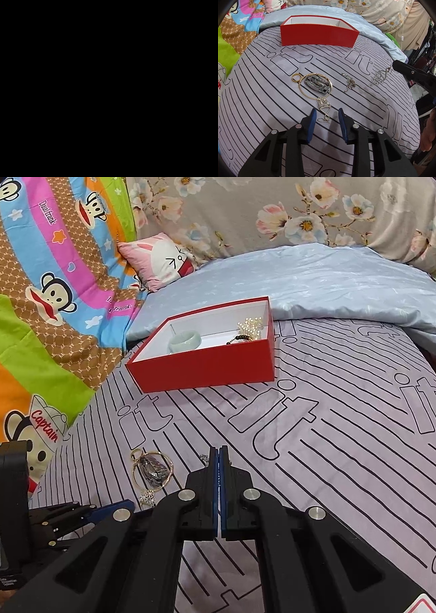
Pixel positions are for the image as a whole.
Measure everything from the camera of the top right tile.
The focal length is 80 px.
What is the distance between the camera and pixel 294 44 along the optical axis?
0.205m

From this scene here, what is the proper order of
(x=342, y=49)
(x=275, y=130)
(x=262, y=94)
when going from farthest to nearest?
(x=342, y=49) > (x=262, y=94) > (x=275, y=130)

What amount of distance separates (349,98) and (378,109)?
75mm

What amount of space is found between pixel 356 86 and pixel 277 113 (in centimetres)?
16.2

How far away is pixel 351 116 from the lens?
0.136 metres

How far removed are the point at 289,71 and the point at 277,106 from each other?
7.6 cm

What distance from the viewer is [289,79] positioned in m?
0.147

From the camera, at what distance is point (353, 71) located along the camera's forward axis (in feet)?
0.639

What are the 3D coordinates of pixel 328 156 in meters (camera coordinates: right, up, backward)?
(0.003, -0.100, -0.094)

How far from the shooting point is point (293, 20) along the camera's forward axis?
0.833ft

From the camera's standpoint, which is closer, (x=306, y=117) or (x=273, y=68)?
(x=306, y=117)

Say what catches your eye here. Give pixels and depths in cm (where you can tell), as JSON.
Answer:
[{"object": "matching silver earring", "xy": [377, 79]}, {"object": "silver flower earring", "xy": [323, 103], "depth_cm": 13.9}, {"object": "grey watch", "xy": [317, 83], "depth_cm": 14.2}, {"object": "gold ring", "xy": [295, 78]}, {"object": "silver chain", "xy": [349, 82]}, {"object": "gold bangle", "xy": [305, 92]}]

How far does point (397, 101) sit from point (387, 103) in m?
0.060

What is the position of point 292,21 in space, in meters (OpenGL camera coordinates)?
(-0.151, 0.290, -0.257)

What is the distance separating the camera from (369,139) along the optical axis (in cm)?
6.1

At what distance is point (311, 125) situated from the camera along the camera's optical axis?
0.086 metres

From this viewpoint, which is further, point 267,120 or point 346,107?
point 346,107

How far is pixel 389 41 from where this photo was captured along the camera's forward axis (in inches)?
21.19
